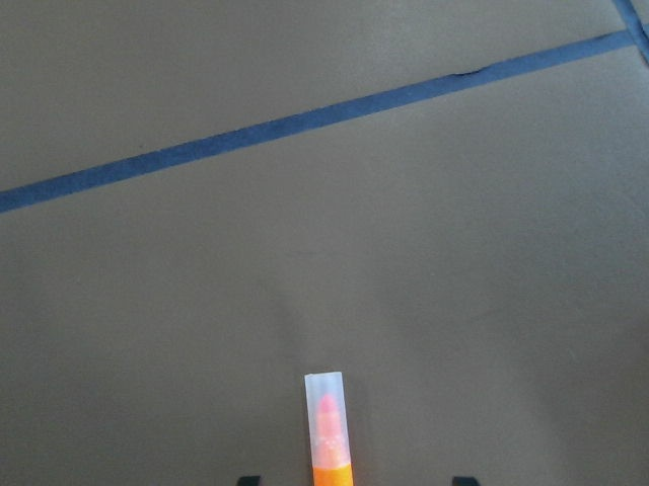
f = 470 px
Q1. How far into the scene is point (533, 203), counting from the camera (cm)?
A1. Maybe 22.7 cm.

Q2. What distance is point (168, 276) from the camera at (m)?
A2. Its depth is about 0.210 m.

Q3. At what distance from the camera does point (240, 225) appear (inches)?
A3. The depth is 8.6 in.

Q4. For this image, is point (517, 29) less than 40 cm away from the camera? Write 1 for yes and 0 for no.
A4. 1

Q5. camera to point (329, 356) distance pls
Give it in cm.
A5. Looks like 20.6 cm.

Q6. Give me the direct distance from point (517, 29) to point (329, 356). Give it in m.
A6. Approximately 0.198 m.

